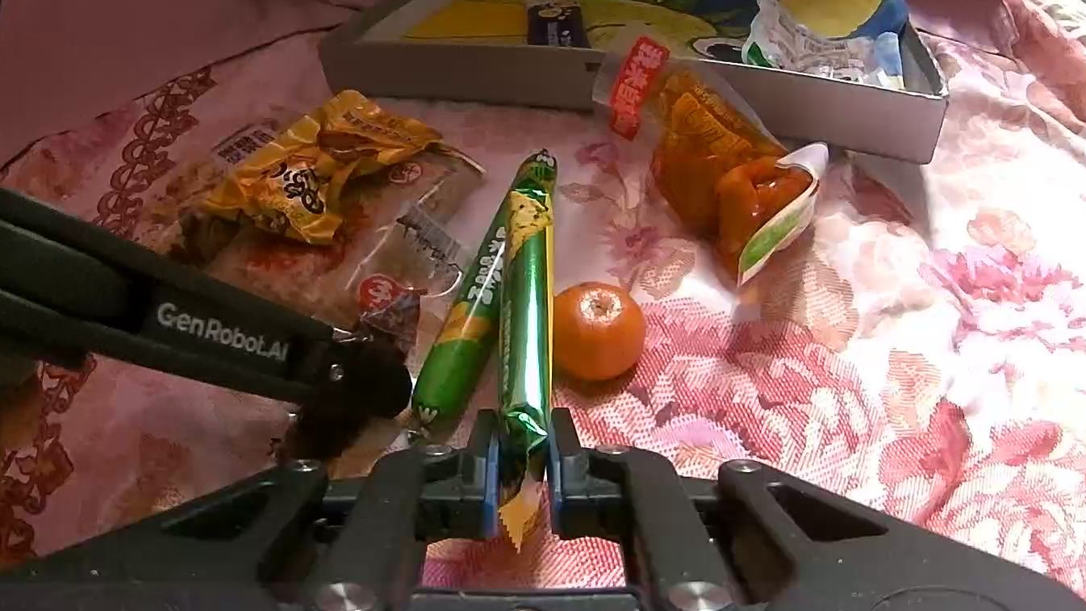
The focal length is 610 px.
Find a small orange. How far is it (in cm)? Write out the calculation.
Location: (598, 329)
Endpoints: (599, 281), (599, 382)
Apparent size = 382 − 281 = 101 px
Actual size ≈ 3.4 cm
Depth = focal length × actual size ÷ apparent size = 610 × 3.4 ÷ 101 = 20.5 cm
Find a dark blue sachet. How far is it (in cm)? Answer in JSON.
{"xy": [555, 27], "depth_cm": 37.6}
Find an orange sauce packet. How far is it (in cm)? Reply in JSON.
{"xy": [735, 184], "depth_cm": 22.7}
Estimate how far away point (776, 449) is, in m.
0.177
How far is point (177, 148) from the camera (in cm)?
33.5
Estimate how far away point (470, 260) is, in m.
0.247
